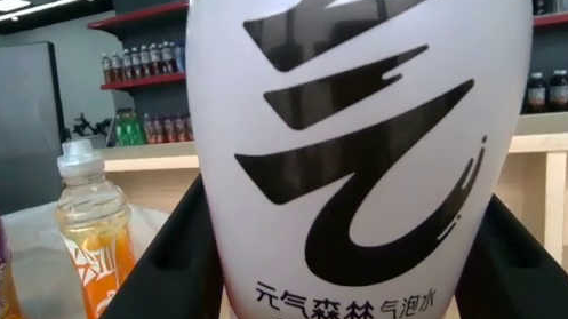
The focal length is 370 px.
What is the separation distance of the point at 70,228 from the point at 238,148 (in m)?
0.38

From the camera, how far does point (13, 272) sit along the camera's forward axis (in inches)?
17.80

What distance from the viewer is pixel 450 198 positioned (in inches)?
2.63

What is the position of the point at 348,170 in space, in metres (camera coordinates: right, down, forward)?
(0.011, 0.002, 0.062)

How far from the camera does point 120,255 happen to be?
40.3 centimetres

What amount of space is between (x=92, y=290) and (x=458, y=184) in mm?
421

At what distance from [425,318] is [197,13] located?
79 millimetres

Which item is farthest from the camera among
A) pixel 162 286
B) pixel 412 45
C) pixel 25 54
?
pixel 25 54

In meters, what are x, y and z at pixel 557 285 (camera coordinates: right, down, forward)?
(0.055, 0.025, 0.070)

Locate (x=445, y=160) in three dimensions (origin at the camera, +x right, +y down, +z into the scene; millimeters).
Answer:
(28, 0, 63)

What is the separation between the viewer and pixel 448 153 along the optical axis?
6.2cm

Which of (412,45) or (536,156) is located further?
(536,156)

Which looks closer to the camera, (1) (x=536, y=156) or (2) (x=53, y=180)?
(1) (x=536, y=156)

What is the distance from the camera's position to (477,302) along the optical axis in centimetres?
8.3

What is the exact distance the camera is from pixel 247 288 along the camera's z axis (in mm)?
82

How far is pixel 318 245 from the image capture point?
2.73 inches

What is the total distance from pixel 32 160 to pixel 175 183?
24.9 cm

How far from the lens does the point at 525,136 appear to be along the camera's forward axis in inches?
15.21

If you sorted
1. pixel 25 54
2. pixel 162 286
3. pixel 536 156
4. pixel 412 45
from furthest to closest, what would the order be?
1. pixel 25 54
2. pixel 536 156
3. pixel 162 286
4. pixel 412 45

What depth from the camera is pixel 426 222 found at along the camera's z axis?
0.07 metres

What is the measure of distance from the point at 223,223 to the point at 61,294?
1.750ft

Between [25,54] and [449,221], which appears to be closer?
[449,221]
